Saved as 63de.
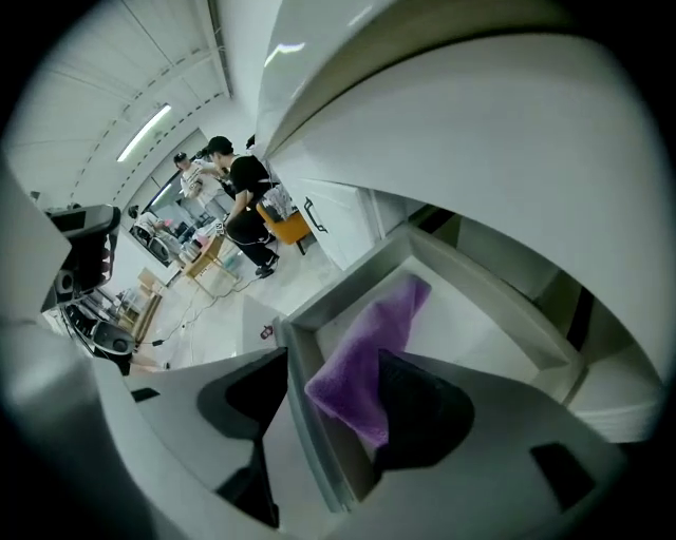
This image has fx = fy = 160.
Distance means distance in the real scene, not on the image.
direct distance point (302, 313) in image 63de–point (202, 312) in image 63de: 6.9 ft
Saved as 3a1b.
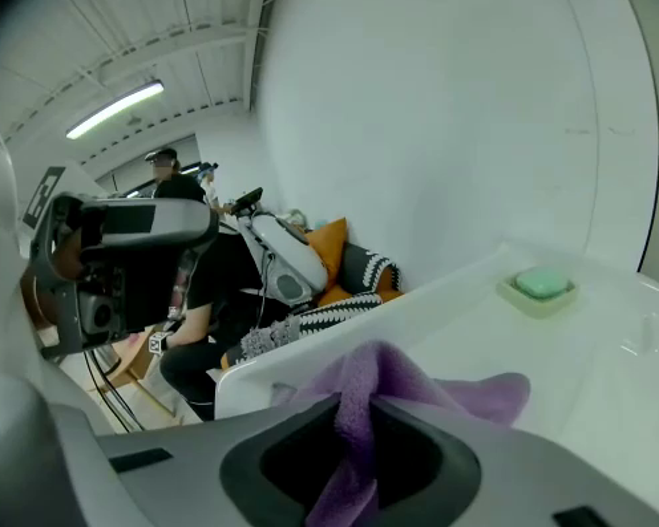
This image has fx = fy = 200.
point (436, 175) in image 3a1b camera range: 1.5 ft
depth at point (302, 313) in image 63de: 0.7 ft
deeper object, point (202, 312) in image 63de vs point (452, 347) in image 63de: Point (202, 312) in image 63de
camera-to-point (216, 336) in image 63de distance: 4.0 ft
